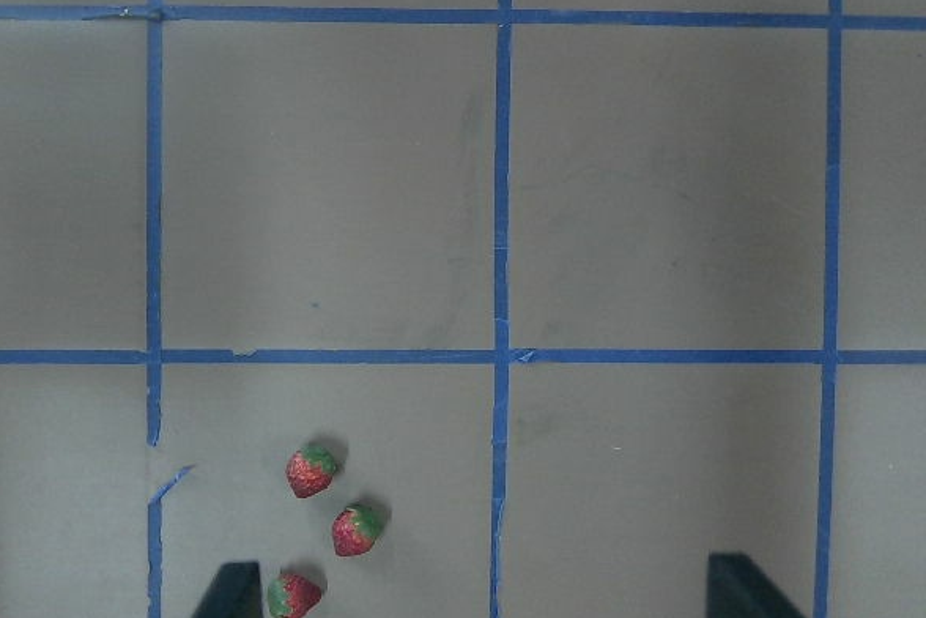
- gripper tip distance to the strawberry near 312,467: 0.34 m.
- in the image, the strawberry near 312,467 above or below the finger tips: Above.
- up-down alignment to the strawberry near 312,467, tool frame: Down by 0.08 m.
